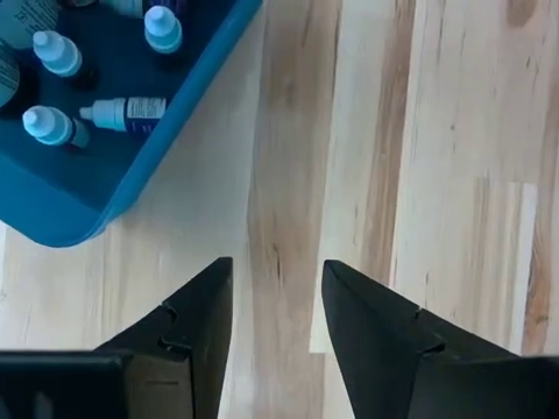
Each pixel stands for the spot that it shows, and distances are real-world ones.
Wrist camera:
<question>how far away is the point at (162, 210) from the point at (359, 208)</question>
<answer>~4.5 inches</answer>
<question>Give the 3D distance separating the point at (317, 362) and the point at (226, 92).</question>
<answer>~6.5 inches</answer>
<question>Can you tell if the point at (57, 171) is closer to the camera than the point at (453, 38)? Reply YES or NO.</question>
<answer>YES</answer>
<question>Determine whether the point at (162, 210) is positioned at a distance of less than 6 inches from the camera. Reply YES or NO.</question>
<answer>NO</answer>
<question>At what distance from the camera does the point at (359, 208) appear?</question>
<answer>~8.9 inches</answer>
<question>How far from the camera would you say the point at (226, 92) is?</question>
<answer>~8.5 inches</answer>
